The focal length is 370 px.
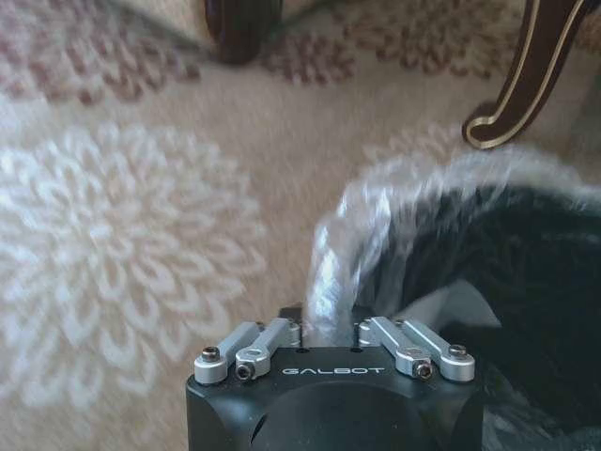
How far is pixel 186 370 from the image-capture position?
412 millimetres

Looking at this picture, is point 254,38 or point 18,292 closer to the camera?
point 18,292

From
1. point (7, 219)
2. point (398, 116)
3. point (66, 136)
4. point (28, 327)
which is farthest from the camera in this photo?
point (398, 116)

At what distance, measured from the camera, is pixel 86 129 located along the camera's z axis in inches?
24.40

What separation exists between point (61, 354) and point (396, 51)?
0.863 meters

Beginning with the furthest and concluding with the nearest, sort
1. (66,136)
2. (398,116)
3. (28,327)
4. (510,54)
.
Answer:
(510,54) > (398,116) > (66,136) > (28,327)

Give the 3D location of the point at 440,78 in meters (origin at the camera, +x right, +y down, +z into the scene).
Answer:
(0.303, -0.331, 0.804)

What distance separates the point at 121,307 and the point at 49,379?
0.100 m

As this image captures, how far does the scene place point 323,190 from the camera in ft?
1.919

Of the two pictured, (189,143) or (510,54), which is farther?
(510,54)

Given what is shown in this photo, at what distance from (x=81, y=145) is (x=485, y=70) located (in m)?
0.842

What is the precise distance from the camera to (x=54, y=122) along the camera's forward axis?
62.1 cm

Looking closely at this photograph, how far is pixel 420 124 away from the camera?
70.2 cm

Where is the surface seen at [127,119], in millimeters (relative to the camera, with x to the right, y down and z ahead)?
(-304, -192, 641)

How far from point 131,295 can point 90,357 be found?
8.1cm

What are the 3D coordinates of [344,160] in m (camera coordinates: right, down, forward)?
(0.071, -0.118, 0.629)

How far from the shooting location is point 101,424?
14.74 inches

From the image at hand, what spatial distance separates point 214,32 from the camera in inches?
26.43

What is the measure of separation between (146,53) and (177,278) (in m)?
0.533

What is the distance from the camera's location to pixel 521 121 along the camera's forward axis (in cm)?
60.7

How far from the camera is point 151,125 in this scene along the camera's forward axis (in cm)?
63.8

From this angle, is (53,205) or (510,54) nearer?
(53,205)

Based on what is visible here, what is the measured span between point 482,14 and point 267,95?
71.3 cm
